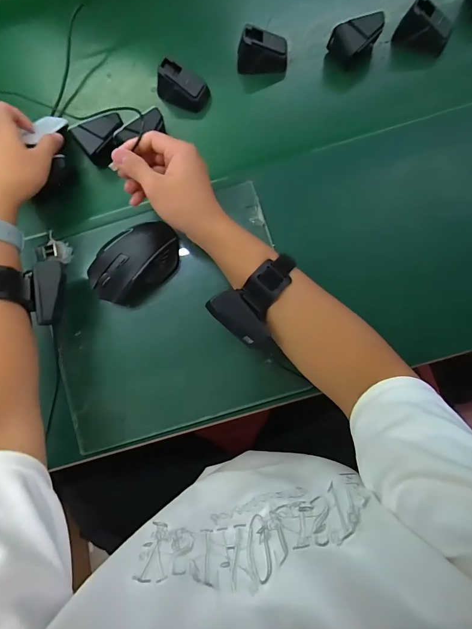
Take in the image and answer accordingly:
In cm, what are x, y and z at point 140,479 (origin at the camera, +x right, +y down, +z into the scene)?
(-15.5, 26.7, 55.1)

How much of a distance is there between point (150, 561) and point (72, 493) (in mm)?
265

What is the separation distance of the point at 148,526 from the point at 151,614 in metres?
0.102

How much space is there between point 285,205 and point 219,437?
0.549 metres

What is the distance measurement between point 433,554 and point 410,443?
7.6cm

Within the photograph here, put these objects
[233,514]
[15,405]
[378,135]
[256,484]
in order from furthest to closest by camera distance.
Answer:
[378,135], [256,484], [233,514], [15,405]

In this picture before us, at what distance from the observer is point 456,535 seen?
0.705ft

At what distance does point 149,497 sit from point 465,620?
0.465 m

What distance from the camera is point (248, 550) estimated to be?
33.8cm

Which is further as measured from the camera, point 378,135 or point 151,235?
point 378,135

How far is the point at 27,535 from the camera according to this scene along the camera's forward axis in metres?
0.256

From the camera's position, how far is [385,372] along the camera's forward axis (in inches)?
12.97

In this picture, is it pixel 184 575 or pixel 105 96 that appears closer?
pixel 184 575

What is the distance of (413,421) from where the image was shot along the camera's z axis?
28.3cm

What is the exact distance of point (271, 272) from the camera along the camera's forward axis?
347 mm

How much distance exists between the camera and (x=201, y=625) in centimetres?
25.7

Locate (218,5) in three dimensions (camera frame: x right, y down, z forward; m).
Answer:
(-0.025, -0.446, 0.481)

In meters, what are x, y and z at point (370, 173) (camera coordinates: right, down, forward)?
(0.249, -0.261, 0.621)

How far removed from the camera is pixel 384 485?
0.890 feet

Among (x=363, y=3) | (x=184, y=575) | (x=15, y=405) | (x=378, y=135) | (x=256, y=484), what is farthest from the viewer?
(x=378, y=135)

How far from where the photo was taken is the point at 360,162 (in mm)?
642

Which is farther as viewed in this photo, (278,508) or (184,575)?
(278,508)

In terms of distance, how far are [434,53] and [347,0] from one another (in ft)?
0.473
